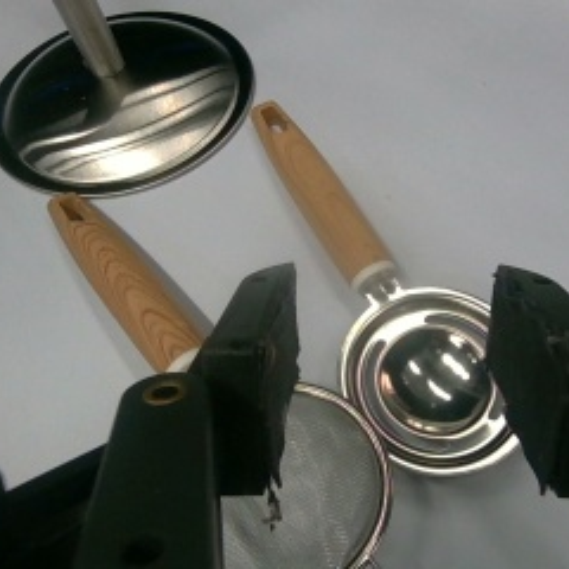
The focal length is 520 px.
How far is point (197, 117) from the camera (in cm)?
27.4
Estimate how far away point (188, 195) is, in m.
0.254
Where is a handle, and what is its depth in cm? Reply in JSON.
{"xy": [164, 335], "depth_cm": 18.7}
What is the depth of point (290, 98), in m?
0.285
